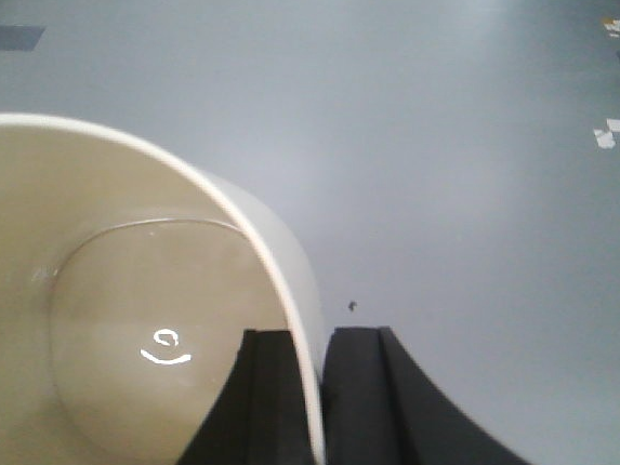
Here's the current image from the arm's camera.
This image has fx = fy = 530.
The distance of the spot at (322, 146) from the white bin located at (113, 305) is about 1.29 m.
Relative to the camera, the floor located at (458, 142) sits at a depth of 1.67 m.
From the viewpoint of this photo, the spot at (403, 64) is 1.69 m away.
The 3D distance between the spot at (422, 214) and the floor located at (458, 142) comes to 0.43 m.
From the lens, the white bin located at (113, 305) is about 0.21 m away.
In camera coordinates, the spot at (322, 146) has a depth of 1.46 m.
The spot at (513, 96) sits 1.54 m from the camera.
Out of the spot at (422, 214) and the spot at (246, 344), closest to the camera is the spot at (246, 344).
